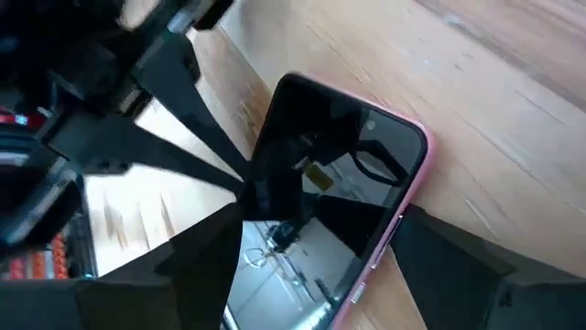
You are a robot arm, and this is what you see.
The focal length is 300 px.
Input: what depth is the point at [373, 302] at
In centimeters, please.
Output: 10.9 centimeters
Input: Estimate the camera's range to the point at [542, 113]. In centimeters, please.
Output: 7.8 centimeters
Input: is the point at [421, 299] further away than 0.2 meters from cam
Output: nope
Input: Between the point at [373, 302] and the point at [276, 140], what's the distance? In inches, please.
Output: 3.0 inches
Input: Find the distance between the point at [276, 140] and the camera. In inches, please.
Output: 5.3 inches
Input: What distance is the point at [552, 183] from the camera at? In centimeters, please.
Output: 7.6 centimeters
